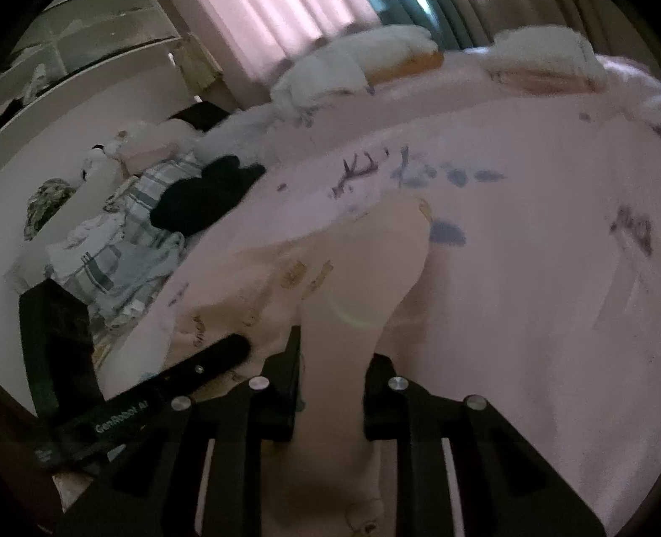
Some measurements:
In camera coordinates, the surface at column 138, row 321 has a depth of 393 millimetres.
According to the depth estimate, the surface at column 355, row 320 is 111 millimetres from the camera.
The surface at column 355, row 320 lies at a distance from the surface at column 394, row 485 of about 84 millimetres.
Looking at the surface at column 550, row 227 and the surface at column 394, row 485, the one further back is the surface at column 550, row 227.
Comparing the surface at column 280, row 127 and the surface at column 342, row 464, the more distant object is the surface at column 280, row 127.
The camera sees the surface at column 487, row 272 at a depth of 139 millimetres.
